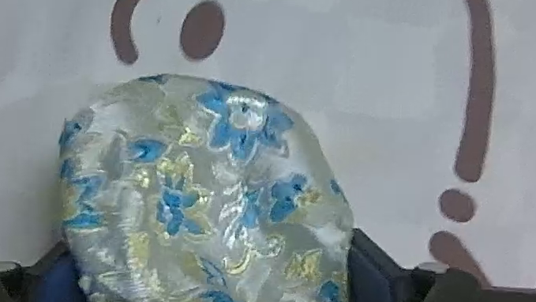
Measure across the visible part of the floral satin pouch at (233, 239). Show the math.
Real size ≈ 6.3 cm
Endpoints: (66, 239), (350, 239)
Size in the image = 350 - 66 = 284 px
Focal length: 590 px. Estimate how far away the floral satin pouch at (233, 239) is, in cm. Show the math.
Distance = focal length × real size / size in the image = 590 × 6.3 / 284 = 13.1 cm
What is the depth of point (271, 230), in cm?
12.9
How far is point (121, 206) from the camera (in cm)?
12.7
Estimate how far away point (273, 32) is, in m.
0.208
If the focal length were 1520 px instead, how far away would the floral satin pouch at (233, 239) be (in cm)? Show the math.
Distance = focal length × real size / size in the image = 1520 × 6.3 / 284 = 33.7 cm
